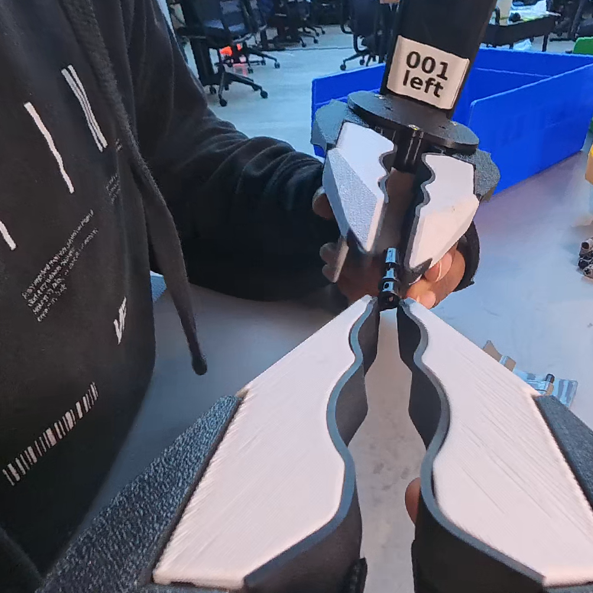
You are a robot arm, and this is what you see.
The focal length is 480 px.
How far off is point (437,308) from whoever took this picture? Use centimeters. About 32.7cm.
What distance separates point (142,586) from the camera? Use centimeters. Around 6.4cm.
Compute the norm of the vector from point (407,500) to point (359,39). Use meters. They're about 4.670m apart.
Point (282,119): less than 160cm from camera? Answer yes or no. No
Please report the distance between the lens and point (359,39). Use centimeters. Roughly 426.7cm.
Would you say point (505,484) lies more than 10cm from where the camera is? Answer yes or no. No
